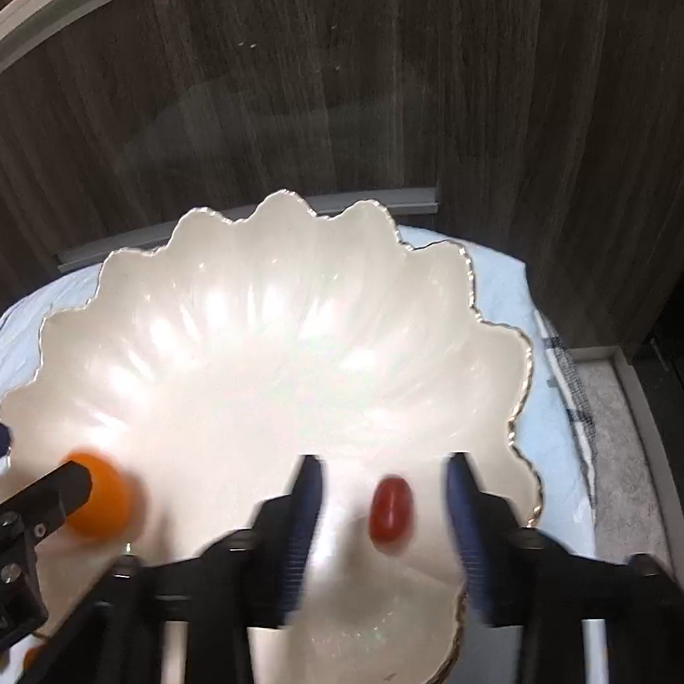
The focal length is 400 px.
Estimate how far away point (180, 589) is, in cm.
6.5
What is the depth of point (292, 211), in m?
0.229
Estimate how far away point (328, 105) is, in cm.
34.7
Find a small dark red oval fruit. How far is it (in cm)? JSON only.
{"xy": [393, 496], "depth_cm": 16.4}
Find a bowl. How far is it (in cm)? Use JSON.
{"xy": [239, 348], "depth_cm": 23.9}
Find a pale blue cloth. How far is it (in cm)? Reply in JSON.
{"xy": [482, 679], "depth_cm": 12.6}
